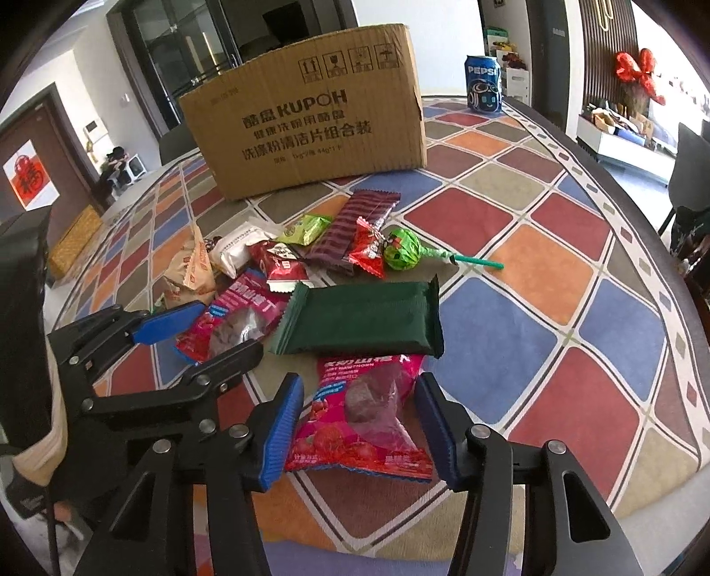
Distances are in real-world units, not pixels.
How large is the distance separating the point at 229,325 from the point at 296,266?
0.189 feet

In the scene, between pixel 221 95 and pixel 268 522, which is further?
pixel 221 95

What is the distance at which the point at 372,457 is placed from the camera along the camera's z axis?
8.0 cm

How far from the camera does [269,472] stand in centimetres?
6.1

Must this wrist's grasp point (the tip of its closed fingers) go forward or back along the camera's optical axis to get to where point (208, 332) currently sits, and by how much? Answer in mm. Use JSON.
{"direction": "forward", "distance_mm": 26}

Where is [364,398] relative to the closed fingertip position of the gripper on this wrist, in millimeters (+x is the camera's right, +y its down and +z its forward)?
(1, -2, -32)

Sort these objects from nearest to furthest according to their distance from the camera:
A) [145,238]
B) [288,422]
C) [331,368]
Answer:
[288,422] < [331,368] < [145,238]

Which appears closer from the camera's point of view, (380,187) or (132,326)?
(132,326)

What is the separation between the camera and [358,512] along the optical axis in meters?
0.090

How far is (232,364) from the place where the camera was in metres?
0.127

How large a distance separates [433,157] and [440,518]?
0.309 meters

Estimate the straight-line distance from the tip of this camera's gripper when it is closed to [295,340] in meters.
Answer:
0.044

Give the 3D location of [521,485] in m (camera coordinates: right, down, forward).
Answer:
(0.070, 0.078, 0.083)

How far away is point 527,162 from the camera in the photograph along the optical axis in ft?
0.758

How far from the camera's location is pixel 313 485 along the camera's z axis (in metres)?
0.100

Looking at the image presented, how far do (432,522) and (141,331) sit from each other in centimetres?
18.4

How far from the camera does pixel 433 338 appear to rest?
128mm

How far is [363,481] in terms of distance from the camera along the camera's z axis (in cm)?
9.9

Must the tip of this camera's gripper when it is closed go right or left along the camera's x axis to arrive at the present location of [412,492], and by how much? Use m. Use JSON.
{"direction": "right", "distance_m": 0.021}

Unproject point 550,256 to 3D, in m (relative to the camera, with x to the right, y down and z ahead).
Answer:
(0.133, -0.034, 0.155)

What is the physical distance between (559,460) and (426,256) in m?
0.133

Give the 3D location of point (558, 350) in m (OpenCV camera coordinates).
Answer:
(0.105, 0.024, 0.116)

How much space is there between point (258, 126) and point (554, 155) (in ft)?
1.114

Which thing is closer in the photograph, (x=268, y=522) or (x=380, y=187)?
(x=268, y=522)

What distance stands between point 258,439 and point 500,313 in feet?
0.441

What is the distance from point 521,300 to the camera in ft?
0.463

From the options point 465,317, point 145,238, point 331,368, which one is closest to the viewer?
point 331,368
